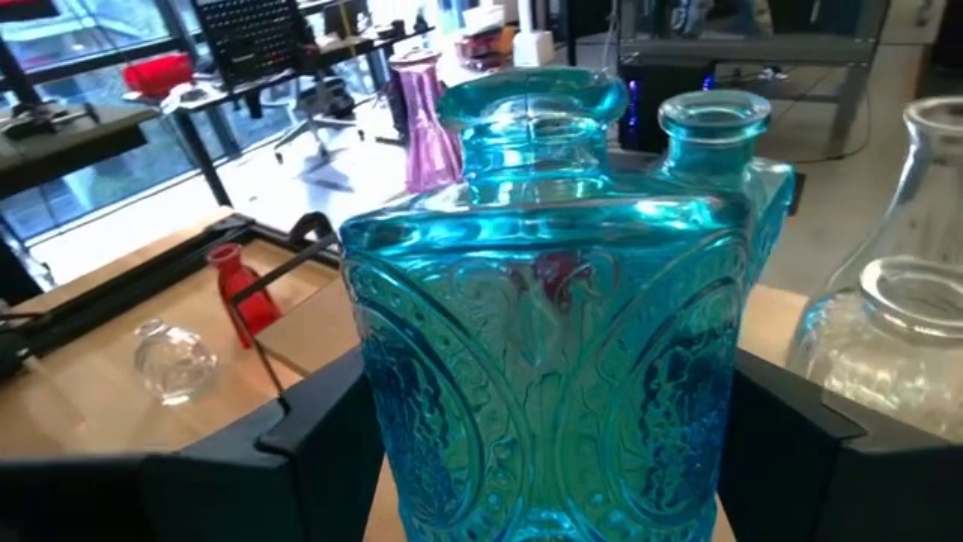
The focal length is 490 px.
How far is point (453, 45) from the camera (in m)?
4.895
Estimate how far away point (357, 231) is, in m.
0.068
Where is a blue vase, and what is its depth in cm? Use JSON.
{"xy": [546, 279], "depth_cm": 6.2}
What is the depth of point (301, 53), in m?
2.317
